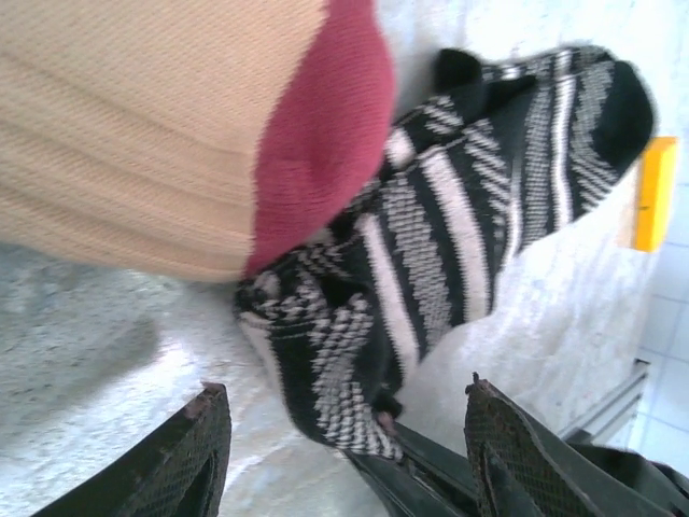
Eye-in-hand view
1. After giving the photo a quarter turn to the left, is the gripper below or above the knit at pixel (487, 175)?
Below.
2. Numbering the items starting from the image's left edge, which gets number 1, the knit at pixel (487, 175) or the yellow block at pixel (659, 161)?
The knit.
3. If the knit at pixel (487, 175) and the yellow block at pixel (659, 161) swapped places, would the knit at pixel (487, 175) end up farther from the camera than it is now?
Yes.
